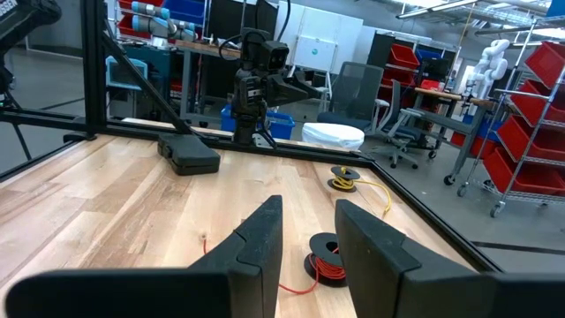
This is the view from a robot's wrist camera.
Sideways, where's the small black spool seen at (324, 239) compared to the fingertips?
=> 4.3cm to the right
How far away does the small black spool seen at (324, 239) sit from the point where this was shot?
=> roughly 37.9cm
